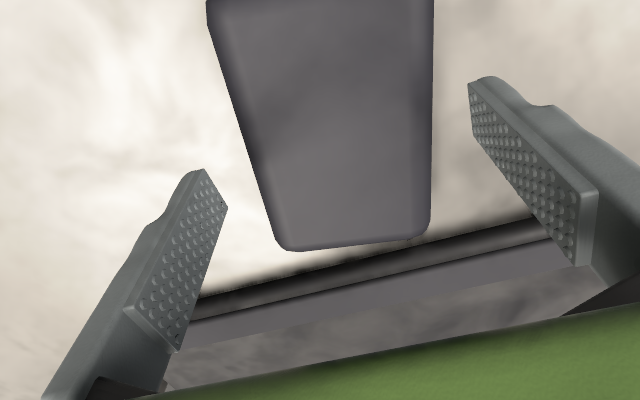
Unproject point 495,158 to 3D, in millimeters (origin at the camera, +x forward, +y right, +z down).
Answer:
(119, 57, -14)

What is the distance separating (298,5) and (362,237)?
0.377 ft

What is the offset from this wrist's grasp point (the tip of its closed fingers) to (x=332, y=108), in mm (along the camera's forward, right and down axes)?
(8, -1, -20)

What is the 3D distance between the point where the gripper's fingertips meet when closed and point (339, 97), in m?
0.02

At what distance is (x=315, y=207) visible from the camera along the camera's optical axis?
184 mm

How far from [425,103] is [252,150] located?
79 millimetres

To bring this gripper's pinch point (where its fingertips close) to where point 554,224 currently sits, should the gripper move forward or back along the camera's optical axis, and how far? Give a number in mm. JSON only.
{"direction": "back", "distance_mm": 56}

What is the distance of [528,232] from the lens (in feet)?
0.69

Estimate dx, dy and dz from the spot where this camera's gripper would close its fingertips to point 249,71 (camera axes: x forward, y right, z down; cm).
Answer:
(-0.1, -3.4, -3.2)

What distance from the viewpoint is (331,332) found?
0.858ft

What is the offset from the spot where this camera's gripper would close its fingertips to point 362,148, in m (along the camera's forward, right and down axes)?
(0.019, 0.013, -0.004)

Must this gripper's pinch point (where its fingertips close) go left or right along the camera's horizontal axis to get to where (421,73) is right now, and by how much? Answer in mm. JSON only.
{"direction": "right", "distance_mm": 35}

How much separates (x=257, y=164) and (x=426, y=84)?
83 millimetres

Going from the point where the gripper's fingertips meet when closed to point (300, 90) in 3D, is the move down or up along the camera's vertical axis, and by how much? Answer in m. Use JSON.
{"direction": "up", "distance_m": 0.026}

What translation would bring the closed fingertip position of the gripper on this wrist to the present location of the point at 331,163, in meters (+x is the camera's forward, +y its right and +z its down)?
(0.024, 0.000, 0.002)

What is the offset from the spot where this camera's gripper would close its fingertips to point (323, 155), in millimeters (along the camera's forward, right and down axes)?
(21, -4, -1)

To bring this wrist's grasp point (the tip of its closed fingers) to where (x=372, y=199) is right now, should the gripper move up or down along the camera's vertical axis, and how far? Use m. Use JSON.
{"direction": "down", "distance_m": 0.019}

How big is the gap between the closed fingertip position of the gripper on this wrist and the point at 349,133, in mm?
19

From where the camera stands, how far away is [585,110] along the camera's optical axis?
18.3 cm

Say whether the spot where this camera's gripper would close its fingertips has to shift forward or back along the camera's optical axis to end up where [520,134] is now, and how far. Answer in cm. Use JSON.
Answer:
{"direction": "back", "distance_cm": 5.0}
